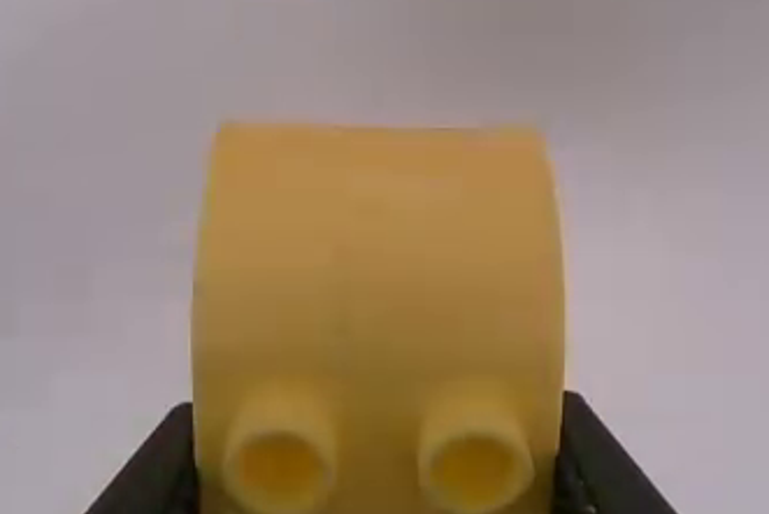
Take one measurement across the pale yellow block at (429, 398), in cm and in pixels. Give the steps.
Physical size ≈ 3.2 cm
Opposite edges: (196, 398), (561, 398)
Size in the image = 561 − 196 = 365 px
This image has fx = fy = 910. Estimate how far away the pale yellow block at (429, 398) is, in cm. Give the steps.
Distance from the camera = focal length × physical size / size in the image = 910 × 3.2 / 365 = 8.0 cm
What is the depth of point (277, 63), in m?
0.191
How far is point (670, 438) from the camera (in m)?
0.203
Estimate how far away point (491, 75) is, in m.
0.186
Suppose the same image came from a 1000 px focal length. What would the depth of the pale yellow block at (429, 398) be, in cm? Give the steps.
Distance from the camera = focal length × physical size / size in the image = 1000 × 3.2 / 365 = 8.8 cm
